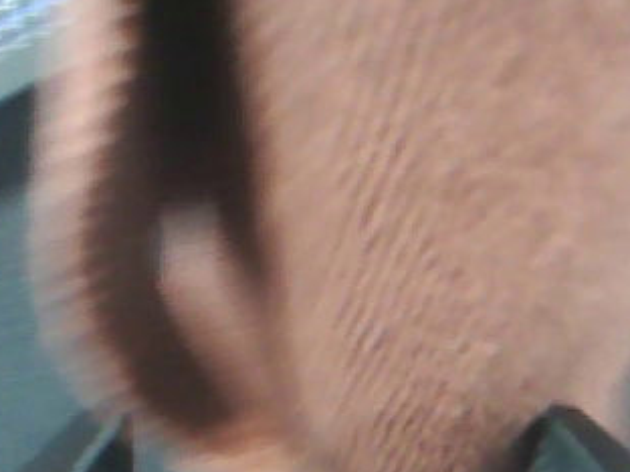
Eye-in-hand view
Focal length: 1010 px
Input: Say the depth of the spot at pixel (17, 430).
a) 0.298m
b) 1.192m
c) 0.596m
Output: a
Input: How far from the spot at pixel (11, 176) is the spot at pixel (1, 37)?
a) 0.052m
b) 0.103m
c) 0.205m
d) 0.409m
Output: a
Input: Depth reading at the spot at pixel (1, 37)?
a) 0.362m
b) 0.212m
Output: a
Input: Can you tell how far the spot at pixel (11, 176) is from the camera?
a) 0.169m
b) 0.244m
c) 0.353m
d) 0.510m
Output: c
